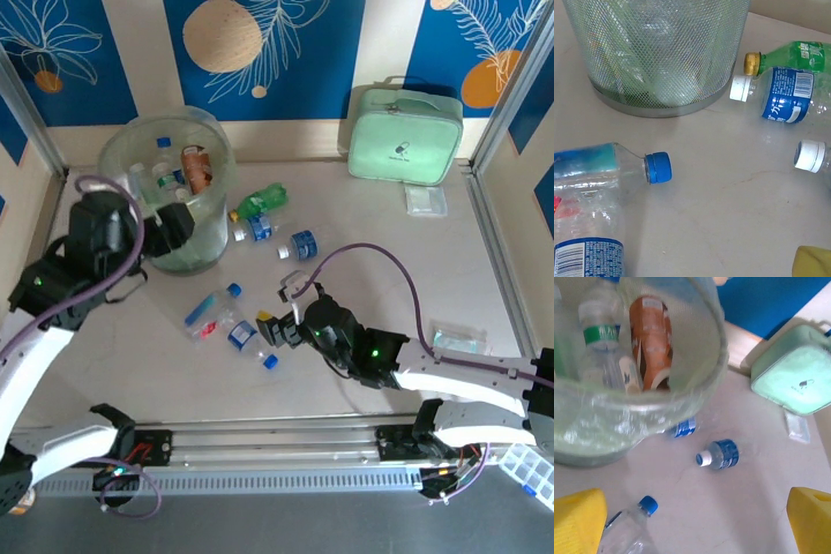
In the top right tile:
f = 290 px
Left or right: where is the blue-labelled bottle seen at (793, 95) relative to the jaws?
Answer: right
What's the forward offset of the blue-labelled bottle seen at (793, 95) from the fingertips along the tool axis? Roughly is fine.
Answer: ~247 mm
